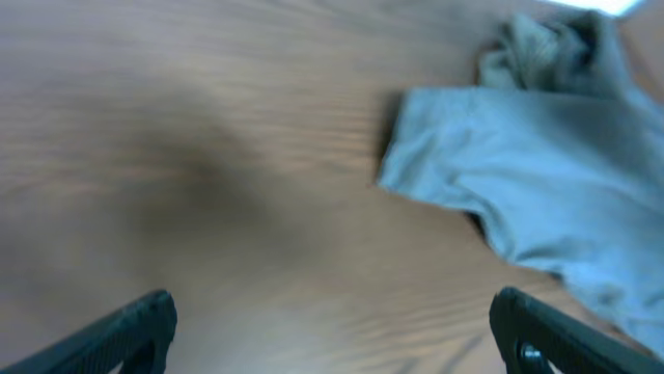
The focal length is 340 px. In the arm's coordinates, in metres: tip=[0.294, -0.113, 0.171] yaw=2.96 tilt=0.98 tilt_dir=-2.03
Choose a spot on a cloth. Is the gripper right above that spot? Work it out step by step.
Cloth: at (531, 151)
Spot straight below the gripper: (239, 336)
Error right in the image ≈ 0.277 m
Error up in the image ≈ 0.190 m
Image right, in the arm's axes = (cos(yaw), sin(yaw)) = (cos(2.96), sin(2.96)) = (-0.984, 0.181)
Image up, in the arm's axes = (-sin(yaw), cos(yaw)) = (-0.181, -0.984)
Move = error right * image right + error up * image up = 0.277 * (-0.984, 0.181) + 0.190 * (-0.181, -0.984) = (-0.307, -0.137) m
New position = tip + move = (0.294, -0.113) + (-0.307, -0.137) = (-0.013, -0.250) m
Length of the move = sqrt((-0.307)^2 + (-0.137)^2) = 0.336 m
Lined up (within 0.02 m)? 0.336 >= 0.02, so no
